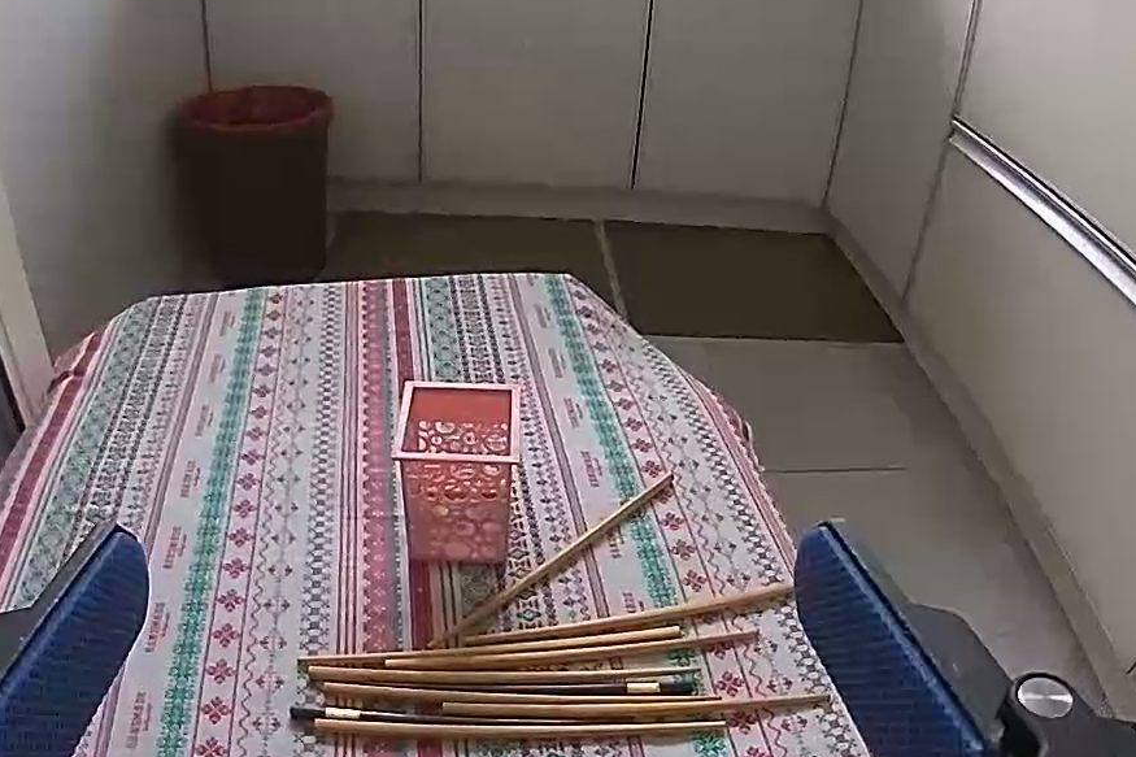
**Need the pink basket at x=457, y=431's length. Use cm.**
12.2 cm

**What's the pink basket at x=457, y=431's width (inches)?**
2.7 in

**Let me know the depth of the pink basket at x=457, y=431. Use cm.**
54.5 cm

